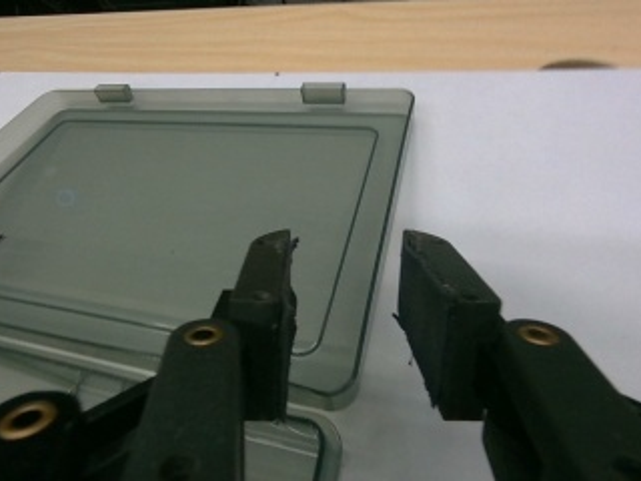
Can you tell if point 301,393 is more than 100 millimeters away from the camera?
yes
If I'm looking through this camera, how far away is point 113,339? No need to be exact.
152 millimeters
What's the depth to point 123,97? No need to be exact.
226 millimeters
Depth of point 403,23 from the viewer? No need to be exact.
266 millimeters
